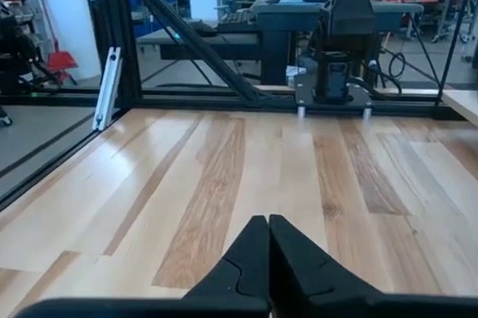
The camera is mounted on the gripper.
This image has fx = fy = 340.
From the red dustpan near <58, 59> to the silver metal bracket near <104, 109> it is 382 cm.
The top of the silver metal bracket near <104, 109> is 10 cm above the work surface.
